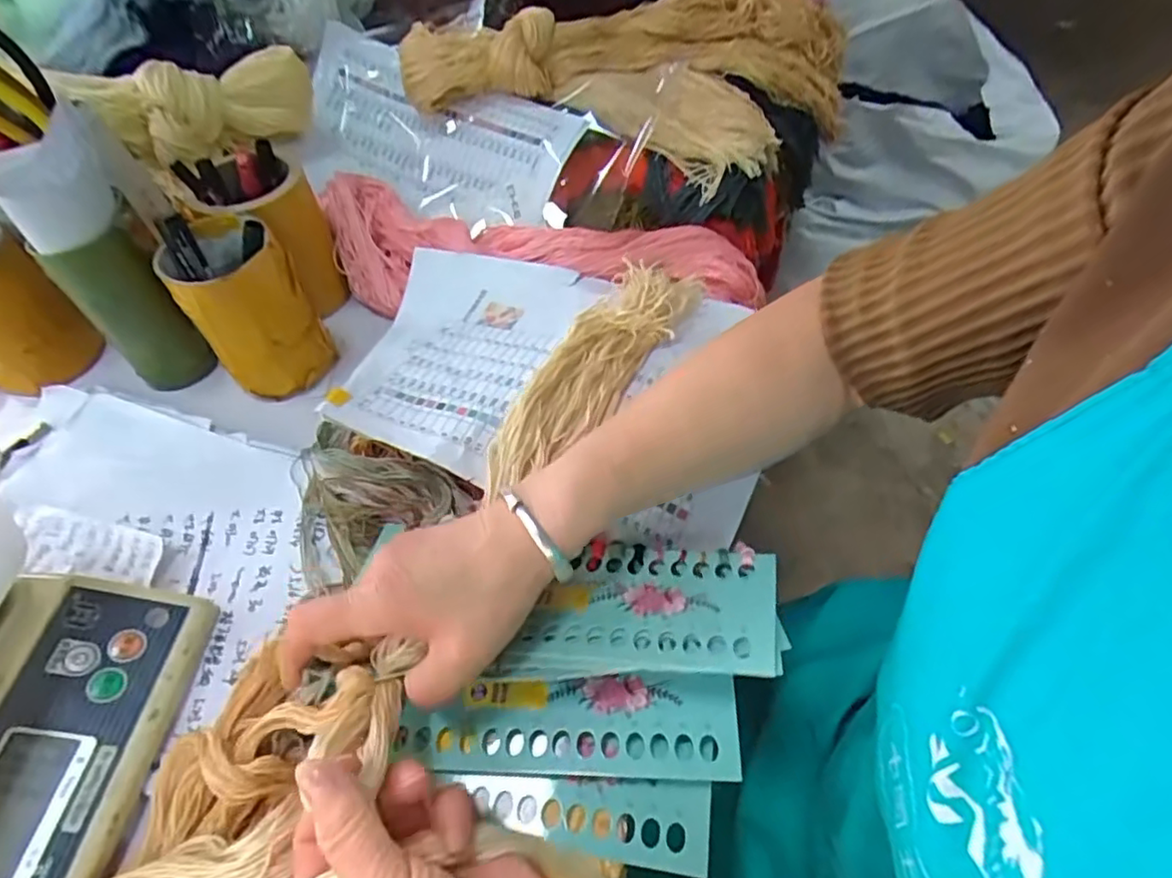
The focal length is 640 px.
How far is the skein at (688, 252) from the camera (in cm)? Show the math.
Edges: (329, 229), (766, 298)
Real size ~ 39.4 cm
Size in pixels = sqrt((766 - 329)**2 + (298 - 229)**2) = 442 px
Distance = focal length * real size / size in pixels = 640 * 39.4 / 442 = 57.0 cm
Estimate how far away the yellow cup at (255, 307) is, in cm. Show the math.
Edges: (185, 223), (303, 392)
Real size ~ 16.0 cm
Size in pixels = sqrt((303 - 185)**2 + (392 - 223)**2) = 206 px
Distance = focal length * real size / size in pixels = 640 * 16.0 / 206 = 49.7 cm
